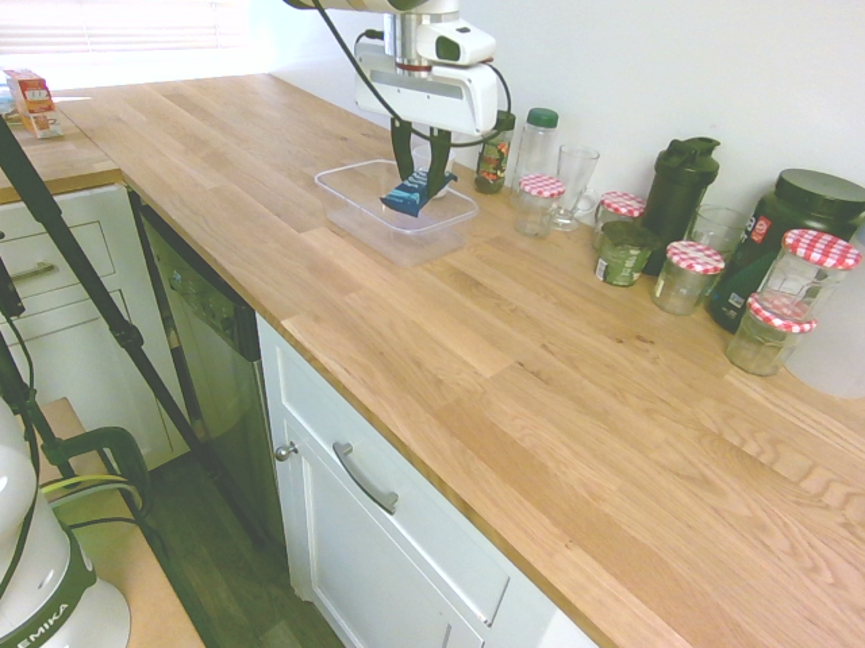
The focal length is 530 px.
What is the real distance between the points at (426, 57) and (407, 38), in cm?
2.8
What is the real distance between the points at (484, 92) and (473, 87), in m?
0.015
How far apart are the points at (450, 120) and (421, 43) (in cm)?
9.0
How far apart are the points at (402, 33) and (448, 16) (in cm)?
5.3
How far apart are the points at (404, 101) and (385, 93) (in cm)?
3.1
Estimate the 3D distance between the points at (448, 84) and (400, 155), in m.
0.127
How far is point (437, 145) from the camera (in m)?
0.668
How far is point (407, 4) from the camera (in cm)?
50.8
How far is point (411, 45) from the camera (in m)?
0.587
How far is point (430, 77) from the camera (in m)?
0.622
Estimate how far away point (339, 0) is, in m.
0.522
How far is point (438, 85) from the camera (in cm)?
62.1
